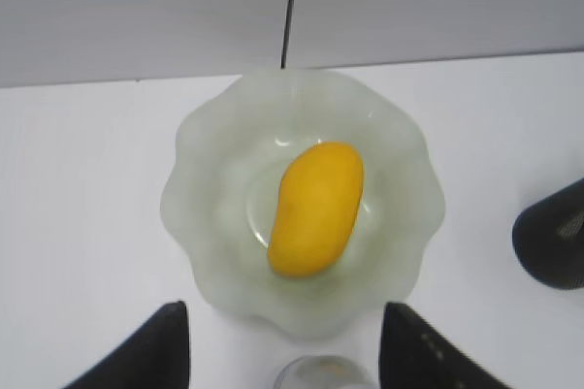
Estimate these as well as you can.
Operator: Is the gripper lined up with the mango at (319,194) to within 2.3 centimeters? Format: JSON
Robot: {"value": false}
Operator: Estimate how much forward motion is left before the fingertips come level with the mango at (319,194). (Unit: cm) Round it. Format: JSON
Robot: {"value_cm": 23}
